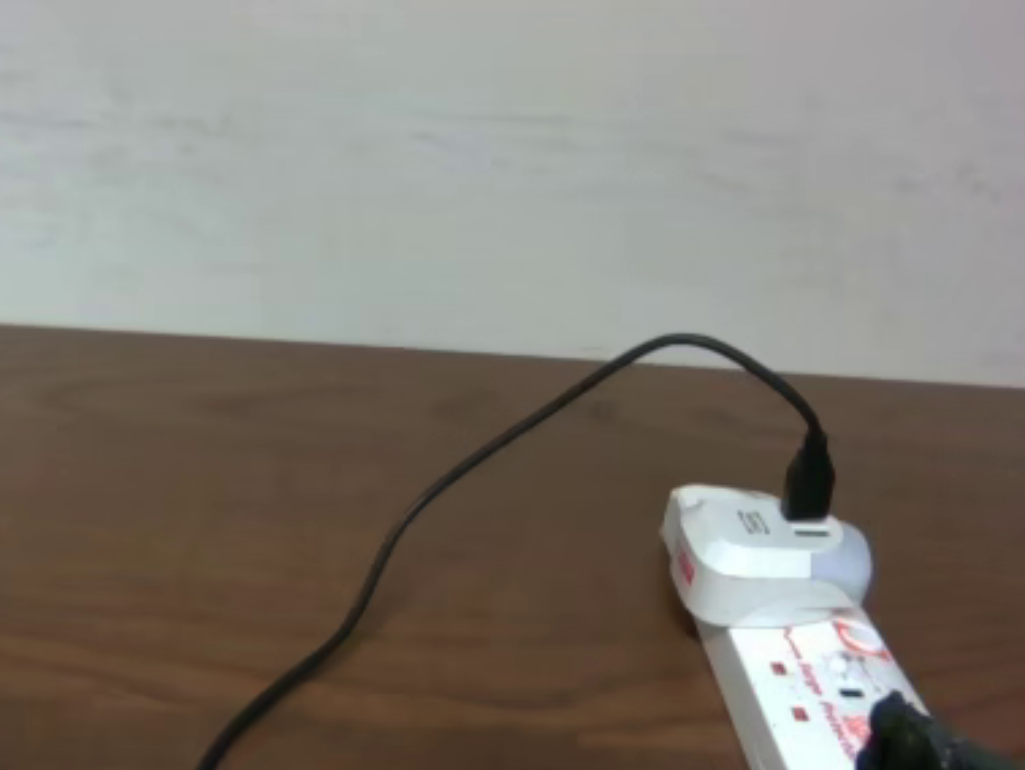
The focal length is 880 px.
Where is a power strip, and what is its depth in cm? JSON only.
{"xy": [768, 573], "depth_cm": 33.7}
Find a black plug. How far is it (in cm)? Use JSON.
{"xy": [812, 475], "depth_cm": 35.2}
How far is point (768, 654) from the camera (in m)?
0.32
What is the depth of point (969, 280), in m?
0.58
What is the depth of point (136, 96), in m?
0.55
